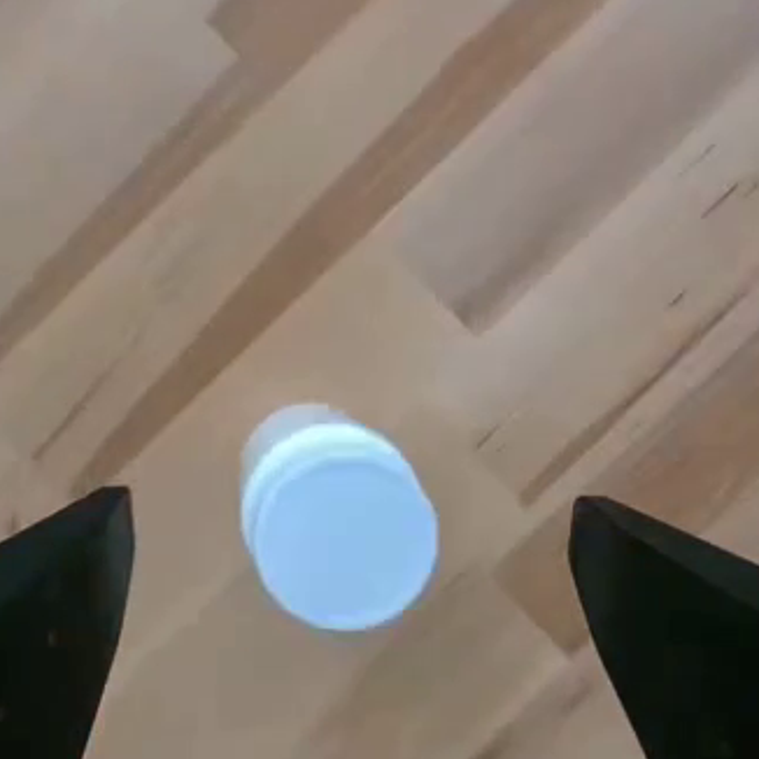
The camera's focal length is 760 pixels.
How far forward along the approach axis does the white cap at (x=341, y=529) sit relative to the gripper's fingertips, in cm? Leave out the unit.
3.1
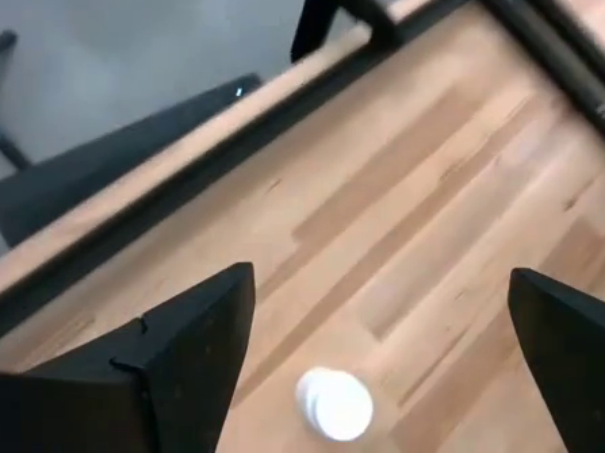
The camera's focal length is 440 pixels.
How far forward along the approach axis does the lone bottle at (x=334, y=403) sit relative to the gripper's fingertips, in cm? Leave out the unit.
11.4
